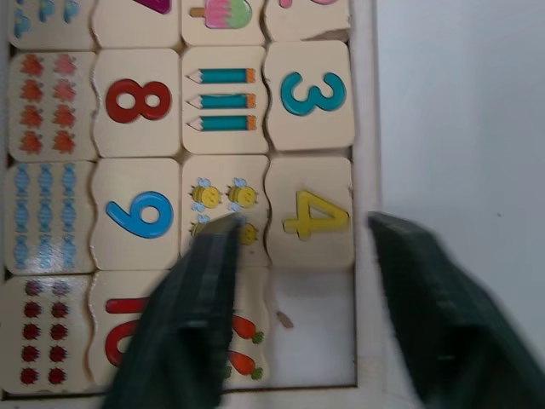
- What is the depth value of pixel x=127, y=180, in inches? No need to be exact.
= 4
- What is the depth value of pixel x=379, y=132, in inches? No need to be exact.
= 4
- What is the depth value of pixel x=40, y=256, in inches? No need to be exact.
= 4
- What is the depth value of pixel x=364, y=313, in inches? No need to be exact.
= 4
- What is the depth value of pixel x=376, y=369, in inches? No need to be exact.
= 4
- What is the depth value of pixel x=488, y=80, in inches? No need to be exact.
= 5
